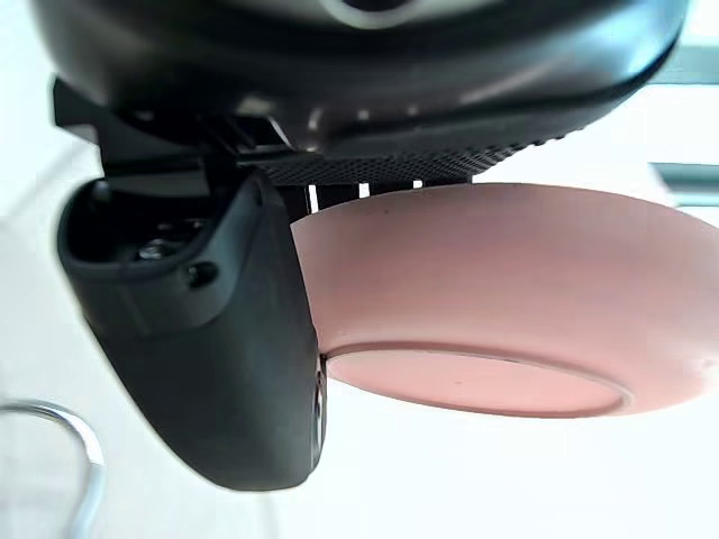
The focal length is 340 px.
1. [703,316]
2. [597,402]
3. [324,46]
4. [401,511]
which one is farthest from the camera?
[401,511]

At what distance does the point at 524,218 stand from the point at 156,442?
59.2 centimetres

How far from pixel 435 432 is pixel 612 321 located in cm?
49.3

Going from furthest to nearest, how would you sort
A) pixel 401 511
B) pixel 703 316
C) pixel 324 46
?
1. pixel 401 511
2. pixel 703 316
3. pixel 324 46

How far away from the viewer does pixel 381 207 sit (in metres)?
0.085

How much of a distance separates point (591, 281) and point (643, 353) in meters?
0.025

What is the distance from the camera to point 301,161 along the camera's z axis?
0.236 feet

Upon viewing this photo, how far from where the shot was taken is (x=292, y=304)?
69 mm

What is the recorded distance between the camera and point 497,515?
0.456 meters

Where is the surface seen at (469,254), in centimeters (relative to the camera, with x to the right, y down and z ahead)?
(2.5, -0.5, 8.2)

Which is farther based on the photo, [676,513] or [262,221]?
[676,513]

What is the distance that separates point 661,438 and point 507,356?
0.654 m

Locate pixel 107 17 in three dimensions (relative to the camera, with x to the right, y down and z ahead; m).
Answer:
(-0.031, -0.031, 0.040)

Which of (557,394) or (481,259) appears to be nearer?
(481,259)

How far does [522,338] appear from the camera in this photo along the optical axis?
0.083 metres

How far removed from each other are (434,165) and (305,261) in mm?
42

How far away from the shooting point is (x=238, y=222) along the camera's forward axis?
0.170 ft

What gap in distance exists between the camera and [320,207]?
110 mm

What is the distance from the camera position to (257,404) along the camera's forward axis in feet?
0.200

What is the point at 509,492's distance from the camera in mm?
474

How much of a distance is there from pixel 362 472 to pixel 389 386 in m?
0.379

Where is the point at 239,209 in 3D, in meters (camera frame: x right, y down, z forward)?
(-0.019, -0.010, 0.052)

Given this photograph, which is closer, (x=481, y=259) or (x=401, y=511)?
(x=481, y=259)
